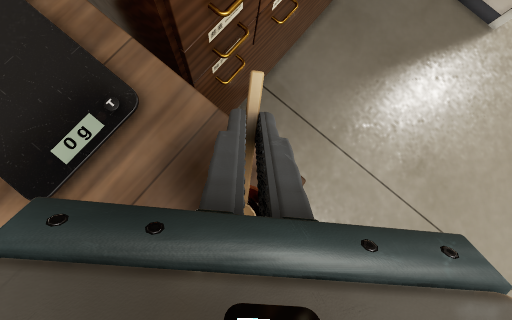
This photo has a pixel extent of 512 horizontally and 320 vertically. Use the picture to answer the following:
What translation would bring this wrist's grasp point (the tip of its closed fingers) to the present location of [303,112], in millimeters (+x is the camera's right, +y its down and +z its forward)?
(226, -196, 1067)

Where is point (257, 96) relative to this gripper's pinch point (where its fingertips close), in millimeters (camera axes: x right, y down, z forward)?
(5, -19, -10)

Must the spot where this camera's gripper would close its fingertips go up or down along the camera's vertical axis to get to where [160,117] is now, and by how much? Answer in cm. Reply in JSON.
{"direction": "up", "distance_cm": 2.8}

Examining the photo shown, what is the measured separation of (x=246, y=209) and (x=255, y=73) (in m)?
0.106

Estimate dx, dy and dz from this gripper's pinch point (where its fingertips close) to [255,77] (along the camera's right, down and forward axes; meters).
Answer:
(0.004, -0.032, -0.014)

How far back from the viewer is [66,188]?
324mm

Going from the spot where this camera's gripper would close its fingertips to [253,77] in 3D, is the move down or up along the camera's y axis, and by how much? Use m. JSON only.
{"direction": "up", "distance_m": 0.032}

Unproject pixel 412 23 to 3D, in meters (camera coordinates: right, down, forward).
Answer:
(0.810, -0.707, 1.409)

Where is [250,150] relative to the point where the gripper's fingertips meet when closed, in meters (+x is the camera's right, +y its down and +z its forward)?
(0.000, 0.019, 0.001)

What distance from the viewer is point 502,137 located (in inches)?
53.65

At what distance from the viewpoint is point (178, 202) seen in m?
0.334

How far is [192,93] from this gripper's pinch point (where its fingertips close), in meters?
0.181

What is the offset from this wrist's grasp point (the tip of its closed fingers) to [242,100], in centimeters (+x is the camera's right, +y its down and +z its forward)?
(-5.7, -24.1, 101.5)

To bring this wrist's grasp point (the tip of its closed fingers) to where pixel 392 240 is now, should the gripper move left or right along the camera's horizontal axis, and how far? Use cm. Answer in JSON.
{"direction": "right", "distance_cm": 4.4}

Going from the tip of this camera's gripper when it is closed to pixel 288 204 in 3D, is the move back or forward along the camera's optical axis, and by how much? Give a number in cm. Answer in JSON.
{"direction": "back", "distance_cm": 10.2}

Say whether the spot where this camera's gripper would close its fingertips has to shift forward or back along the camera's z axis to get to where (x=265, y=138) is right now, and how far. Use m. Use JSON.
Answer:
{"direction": "back", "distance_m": 0.048}

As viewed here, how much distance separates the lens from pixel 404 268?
0.231 ft

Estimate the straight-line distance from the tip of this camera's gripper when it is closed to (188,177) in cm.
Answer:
16.3
